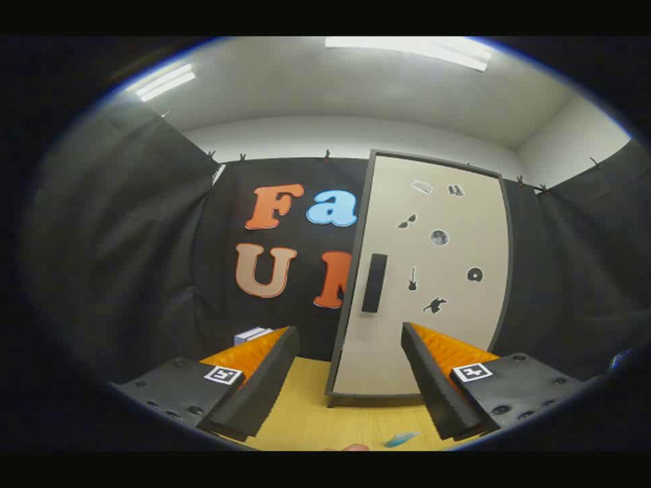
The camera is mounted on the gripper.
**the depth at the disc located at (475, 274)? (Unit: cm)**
43.7 centimeters.

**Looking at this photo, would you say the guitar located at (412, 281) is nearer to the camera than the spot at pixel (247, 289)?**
Yes.

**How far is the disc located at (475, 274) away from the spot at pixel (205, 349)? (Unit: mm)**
1327 millimeters.

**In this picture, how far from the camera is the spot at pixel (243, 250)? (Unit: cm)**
112.7 centimeters.

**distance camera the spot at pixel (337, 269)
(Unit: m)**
1.027 meters.

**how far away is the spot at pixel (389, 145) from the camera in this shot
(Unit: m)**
2.028 meters.

